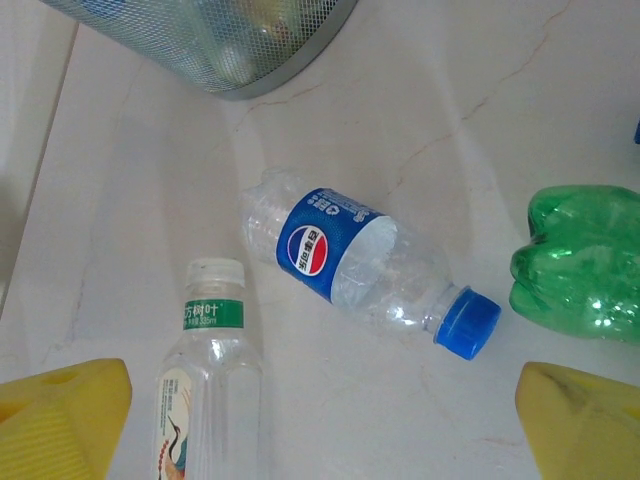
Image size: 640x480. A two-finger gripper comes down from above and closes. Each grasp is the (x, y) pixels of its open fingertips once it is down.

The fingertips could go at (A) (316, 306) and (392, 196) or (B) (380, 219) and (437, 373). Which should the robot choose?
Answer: A

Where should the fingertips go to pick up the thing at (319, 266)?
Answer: [[331, 320], [389, 195]]

